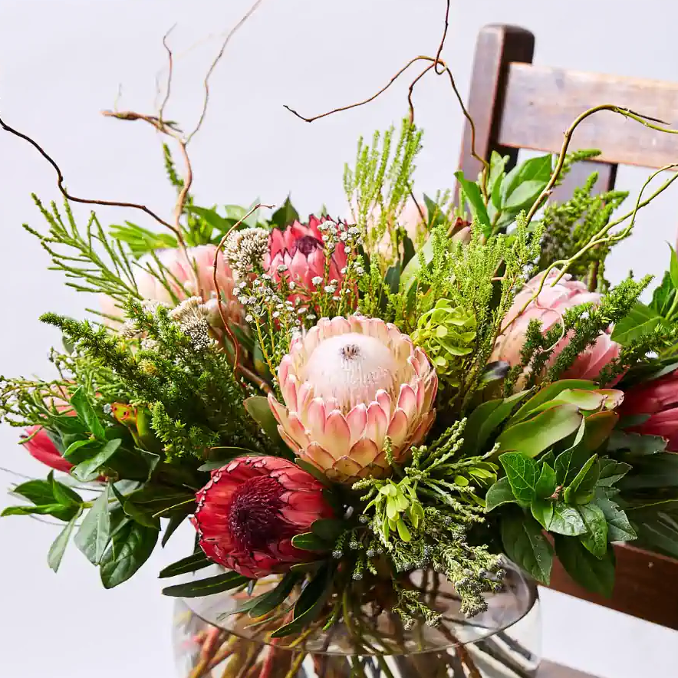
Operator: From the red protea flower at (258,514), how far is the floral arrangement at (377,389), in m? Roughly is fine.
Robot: 0.11
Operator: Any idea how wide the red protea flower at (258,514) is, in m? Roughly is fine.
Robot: 0.08
